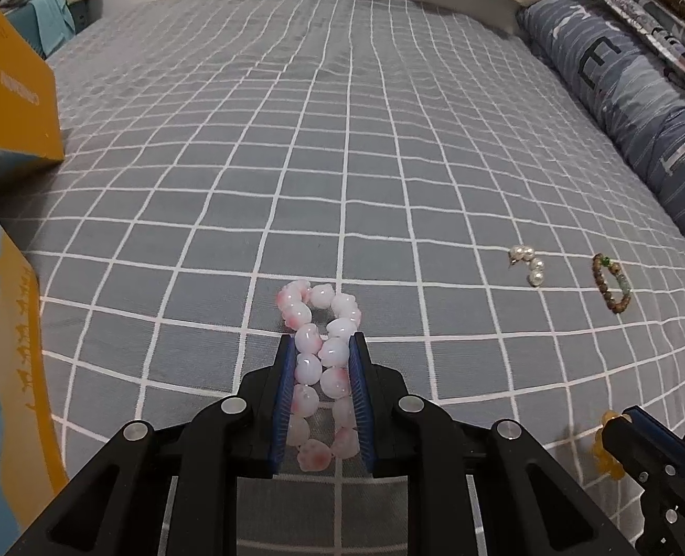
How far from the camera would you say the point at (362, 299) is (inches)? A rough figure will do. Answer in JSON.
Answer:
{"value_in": 7}
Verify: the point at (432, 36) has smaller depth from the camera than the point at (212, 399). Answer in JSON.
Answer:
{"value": false}
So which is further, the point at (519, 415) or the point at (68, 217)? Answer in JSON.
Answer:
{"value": "point at (68, 217)"}
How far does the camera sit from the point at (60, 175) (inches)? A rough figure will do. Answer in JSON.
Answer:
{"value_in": 9}
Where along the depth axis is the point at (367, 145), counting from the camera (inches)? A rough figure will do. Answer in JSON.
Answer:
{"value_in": 12}
